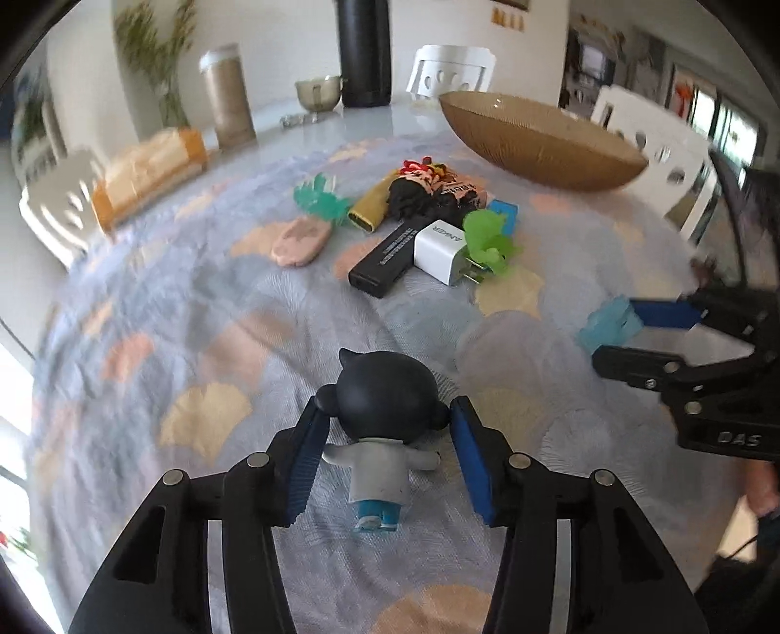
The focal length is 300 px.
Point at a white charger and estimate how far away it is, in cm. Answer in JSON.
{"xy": [441, 251], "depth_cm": 16.5}
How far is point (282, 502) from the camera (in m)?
0.065
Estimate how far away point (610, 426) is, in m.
0.116
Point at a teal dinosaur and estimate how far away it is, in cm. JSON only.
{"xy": [320, 200], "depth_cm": 20.6}
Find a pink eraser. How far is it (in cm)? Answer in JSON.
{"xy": [300, 242], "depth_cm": 19.3}
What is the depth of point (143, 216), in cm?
27.7
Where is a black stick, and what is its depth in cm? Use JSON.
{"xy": [388, 254], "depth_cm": 17.8}
